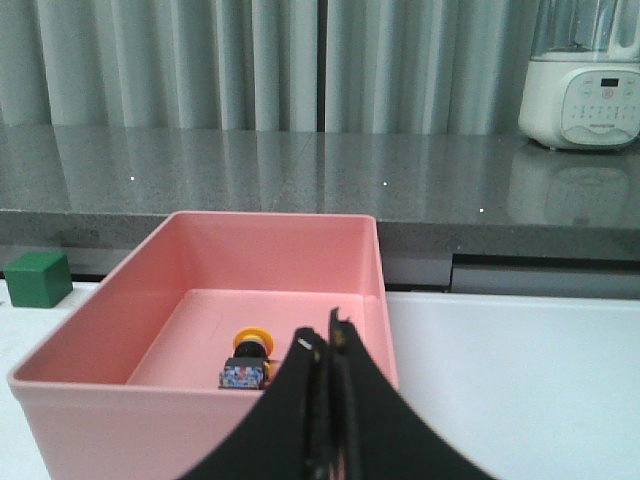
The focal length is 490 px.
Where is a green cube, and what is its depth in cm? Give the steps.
Pixel: (38, 277)
Edge pixels: (38, 252), (38, 306)
Size in the image = 306 - 252 = 54 px
True size ≈ 6.5 cm
Distance = focal length · true size / size in the image = 490 · 6.5 / 54 = 59.0 cm
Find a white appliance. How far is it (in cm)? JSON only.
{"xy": [581, 97], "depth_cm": 87.7}
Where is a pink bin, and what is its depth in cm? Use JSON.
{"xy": [121, 397], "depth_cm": 29.4}
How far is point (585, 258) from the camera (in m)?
0.589
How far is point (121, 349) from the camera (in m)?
0.437
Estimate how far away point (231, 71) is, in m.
1.154
